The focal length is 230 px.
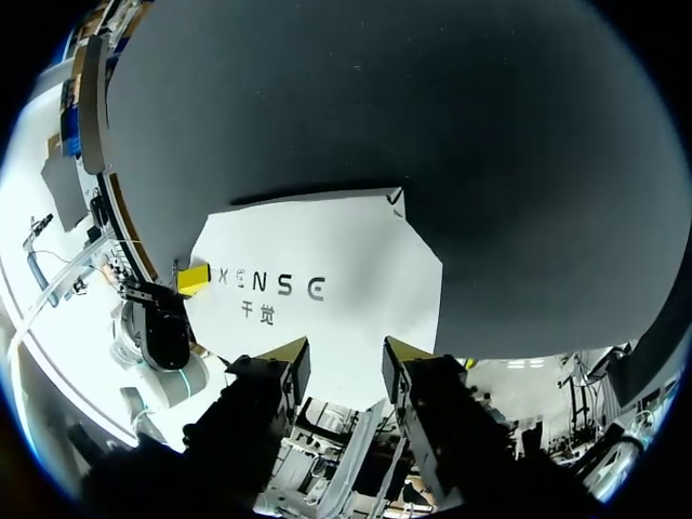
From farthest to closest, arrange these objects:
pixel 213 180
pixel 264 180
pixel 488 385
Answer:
pixel 488 385
pixel 213 180
pixel 264 180

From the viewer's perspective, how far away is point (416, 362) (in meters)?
0.080

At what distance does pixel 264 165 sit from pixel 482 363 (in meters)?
1.738

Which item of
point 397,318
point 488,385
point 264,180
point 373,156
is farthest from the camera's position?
point 488,385

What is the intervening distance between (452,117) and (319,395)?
0.727 feet

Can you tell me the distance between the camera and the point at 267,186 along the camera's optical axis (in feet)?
0.679

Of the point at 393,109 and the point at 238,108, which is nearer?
the point at 393,109

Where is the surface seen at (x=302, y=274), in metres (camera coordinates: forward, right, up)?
(0.153, -0.032, -0.010)

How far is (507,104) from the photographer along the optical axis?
0.098 meters

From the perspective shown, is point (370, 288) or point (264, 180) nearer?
point (370, 288)

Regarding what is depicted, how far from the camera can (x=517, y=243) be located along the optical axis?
0.487ft

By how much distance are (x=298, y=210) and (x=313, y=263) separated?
0.135 ft

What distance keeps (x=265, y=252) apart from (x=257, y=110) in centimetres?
13.3

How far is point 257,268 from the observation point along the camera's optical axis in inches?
6.71

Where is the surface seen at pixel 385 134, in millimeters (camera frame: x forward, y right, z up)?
(146, 27, 91)

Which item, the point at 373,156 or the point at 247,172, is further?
the point at 247,172

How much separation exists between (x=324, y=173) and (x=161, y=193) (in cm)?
33.4

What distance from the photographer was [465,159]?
0.134m

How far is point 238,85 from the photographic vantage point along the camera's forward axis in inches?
6.02

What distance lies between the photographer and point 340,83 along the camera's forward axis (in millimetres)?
133

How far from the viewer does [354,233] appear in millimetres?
142

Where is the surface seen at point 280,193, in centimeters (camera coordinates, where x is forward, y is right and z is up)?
(20.6, -6.5, 6.5)

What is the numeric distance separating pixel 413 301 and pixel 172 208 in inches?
15.55
